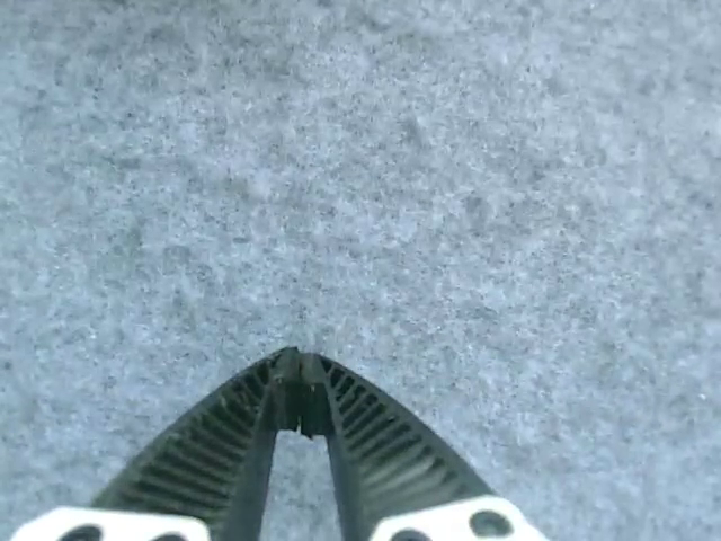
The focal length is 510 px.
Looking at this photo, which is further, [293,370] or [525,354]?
[525,354]

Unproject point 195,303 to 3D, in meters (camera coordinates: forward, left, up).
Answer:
(0.143, 0.044, -0.012)

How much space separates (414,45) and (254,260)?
3.16 inches

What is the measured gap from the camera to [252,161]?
5.89 inches

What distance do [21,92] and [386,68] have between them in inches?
4.29

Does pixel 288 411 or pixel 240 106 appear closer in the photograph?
pixel 288 411

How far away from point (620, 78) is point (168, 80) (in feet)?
0.441

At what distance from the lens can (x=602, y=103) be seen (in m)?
0.152

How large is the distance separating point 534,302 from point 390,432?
0.230 ft

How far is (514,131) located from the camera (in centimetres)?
15.1

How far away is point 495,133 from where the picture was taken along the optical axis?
0.494 ft

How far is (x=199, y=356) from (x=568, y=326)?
10.2 centimetres

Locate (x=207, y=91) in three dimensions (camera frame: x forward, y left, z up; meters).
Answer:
(0.153, 0.043, 0.050)

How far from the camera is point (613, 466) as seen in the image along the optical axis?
137mm

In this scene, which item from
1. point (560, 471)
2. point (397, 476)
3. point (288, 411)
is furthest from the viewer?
point (560, 471)

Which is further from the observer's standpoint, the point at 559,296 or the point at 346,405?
the point at 559,296

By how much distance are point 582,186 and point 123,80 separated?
0.454 ft

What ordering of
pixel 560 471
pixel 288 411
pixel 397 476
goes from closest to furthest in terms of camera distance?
pixel 397 476 → pixel 288 411 → pixel 560 471

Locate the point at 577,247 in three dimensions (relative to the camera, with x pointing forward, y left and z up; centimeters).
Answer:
(14.6, -6.3, 0.4)

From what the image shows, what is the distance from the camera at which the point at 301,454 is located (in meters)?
0.137

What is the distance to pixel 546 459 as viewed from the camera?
0.451 ft

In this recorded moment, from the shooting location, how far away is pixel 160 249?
0.478 feet

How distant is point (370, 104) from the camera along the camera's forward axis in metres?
0.152
